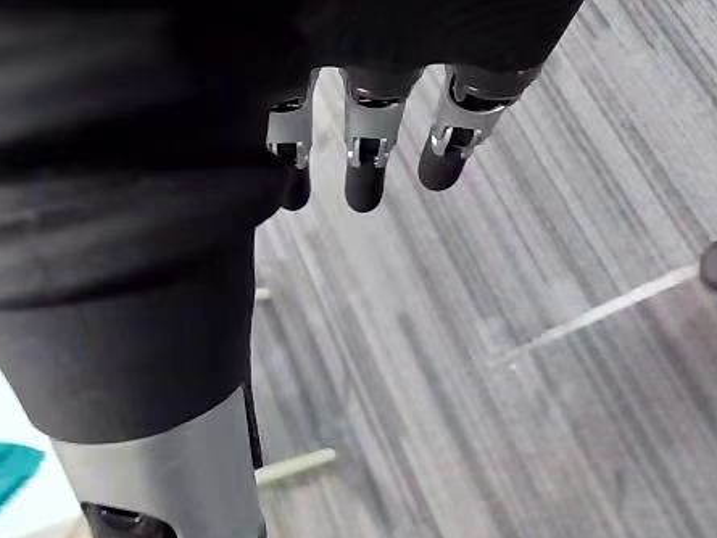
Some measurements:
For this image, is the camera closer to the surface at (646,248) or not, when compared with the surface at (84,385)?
No
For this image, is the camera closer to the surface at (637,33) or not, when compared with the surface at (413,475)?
Yes
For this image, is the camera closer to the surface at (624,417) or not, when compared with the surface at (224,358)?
No
